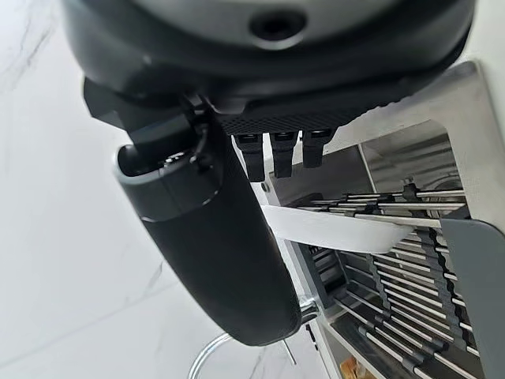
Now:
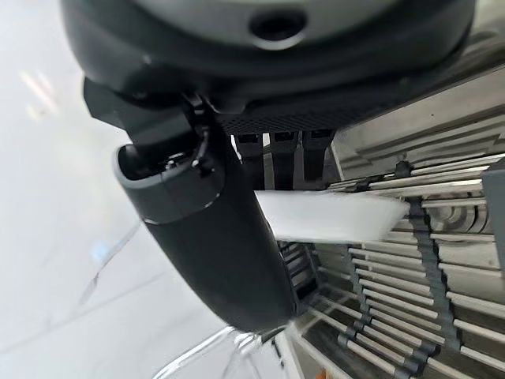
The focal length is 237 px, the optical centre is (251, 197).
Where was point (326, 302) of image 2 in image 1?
[352, 297]
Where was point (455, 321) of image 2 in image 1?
[461, 324]
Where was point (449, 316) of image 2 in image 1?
[455, 319]
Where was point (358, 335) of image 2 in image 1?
[376, 328]
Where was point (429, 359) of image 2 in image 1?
[435, 354]
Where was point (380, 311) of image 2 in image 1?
[399, 309]
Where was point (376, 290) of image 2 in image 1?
[395, 291]
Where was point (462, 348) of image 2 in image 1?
[468, 348]
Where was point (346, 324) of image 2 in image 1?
[366, 318]
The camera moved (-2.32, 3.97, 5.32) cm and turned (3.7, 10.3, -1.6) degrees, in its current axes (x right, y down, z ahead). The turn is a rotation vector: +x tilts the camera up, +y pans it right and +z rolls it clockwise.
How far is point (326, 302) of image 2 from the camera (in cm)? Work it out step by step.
In image 1: (352, 297)
Lens distortion: small
With the camera's turn undone = (352, 297) rotated by (-3.7, -10.3, 1.6) degrees = (304, 311)
Disparity in x = 304 - 326 = -22 px
Pixels from centre = 304 - 251 = 53 px
Depth = (focal length × move right - pixels from centre × move ahead) / disparity = (237 × (-2.32) - 53 × 5.32) / (-22) = (-549.84 - 281.96) / (-22) = -831.8 / (-22) = 37.8 cm
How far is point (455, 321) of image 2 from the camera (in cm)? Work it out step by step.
In image 1: (461, 324)
Lens distortion: small
With the camera's turn undone = (461, 324) rotated by (-3.7, -10.3, 1.6) degrees = (397, 331)
Disparity in x = 397 - 455 = -58 px
Pixels from centre = 397 - 251 = 146 px
Depth = (focal length × move right - pixels from centre × move ahead) / disparity = (237 × (-2.32) - 146 × 5.32) / (-58) = (-549.84 - 776.72) / (-58) = -1326.56 / (-58) = 22.9 cm
